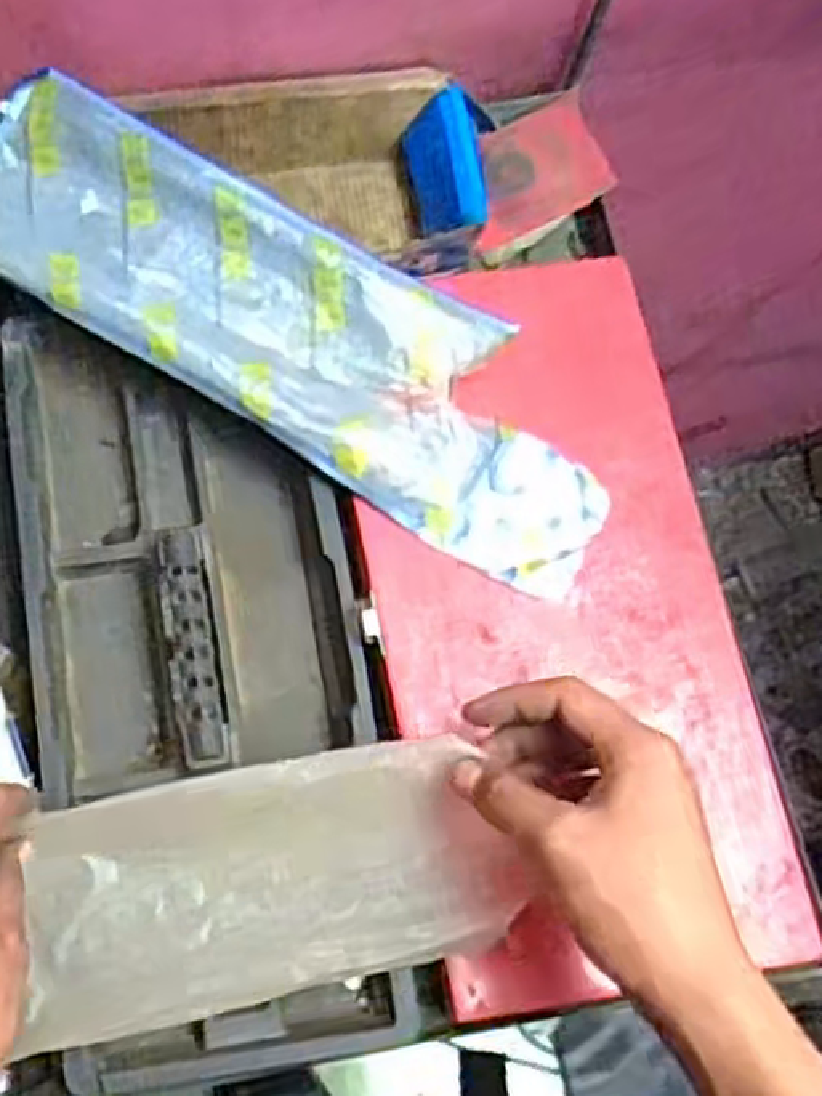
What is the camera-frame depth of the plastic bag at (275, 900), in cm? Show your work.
Edges: (28, 976), (522, 858)
True size across the view: about 22.2 cm
Apparent size = sqrt((522 - 28)^2 + (976 - 858)^2) = 508 px
Focal length: about 1170 px
Depth = focal length * true size / apparent size = 1170 * 22.2 / 508 = 51.1 cm
